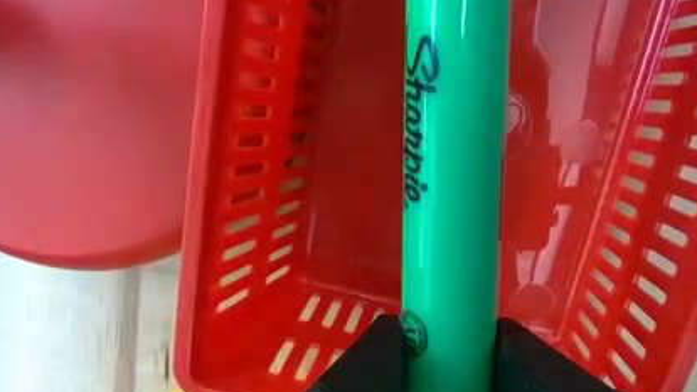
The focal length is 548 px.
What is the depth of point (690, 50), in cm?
13.0
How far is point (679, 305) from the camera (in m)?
0.115
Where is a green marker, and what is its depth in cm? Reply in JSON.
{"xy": [455, 164], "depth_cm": 8.2}
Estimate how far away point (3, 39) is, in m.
0.142
